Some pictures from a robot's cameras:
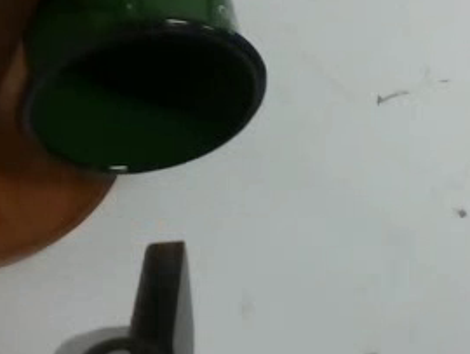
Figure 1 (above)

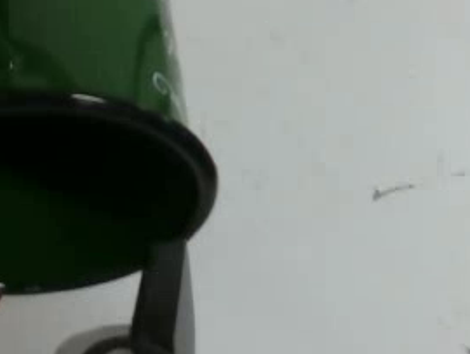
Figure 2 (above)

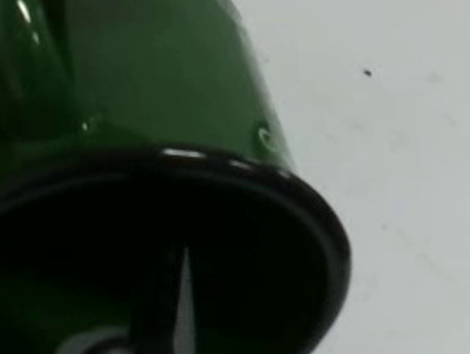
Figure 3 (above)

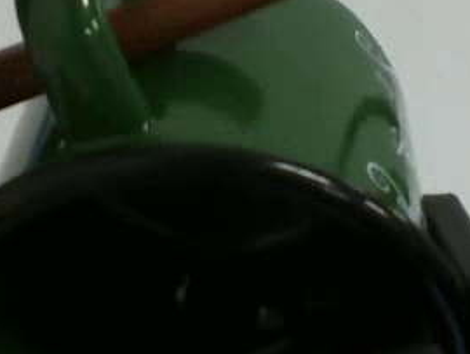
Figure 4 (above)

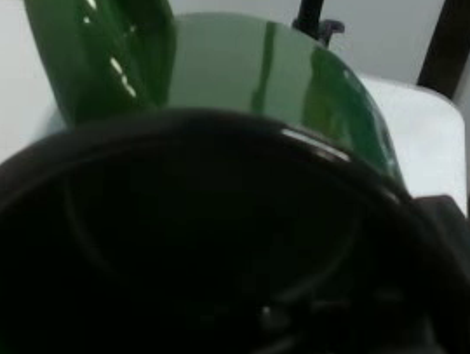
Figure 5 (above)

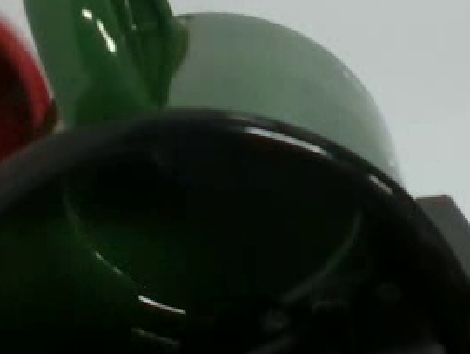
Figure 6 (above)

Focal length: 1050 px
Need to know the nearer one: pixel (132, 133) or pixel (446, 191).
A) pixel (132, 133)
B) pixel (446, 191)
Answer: A)
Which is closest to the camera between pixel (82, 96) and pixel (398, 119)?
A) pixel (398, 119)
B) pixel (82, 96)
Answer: B)
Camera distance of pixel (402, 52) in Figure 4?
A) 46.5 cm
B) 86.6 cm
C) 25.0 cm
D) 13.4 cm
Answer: A)
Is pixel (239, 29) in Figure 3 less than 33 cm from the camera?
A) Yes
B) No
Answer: A)
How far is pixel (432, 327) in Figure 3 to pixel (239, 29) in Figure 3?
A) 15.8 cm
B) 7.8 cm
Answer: A)
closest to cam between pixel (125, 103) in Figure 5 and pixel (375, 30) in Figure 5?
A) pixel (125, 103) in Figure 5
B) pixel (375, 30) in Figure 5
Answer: A)
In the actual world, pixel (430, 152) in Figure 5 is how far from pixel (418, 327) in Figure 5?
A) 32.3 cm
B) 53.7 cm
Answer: B)
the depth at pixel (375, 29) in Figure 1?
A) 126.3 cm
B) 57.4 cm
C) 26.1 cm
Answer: B)
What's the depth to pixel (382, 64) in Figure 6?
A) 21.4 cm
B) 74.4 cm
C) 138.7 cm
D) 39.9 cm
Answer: D)
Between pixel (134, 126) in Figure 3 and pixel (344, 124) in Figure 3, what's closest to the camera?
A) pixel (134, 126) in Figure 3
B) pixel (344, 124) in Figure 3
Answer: A)
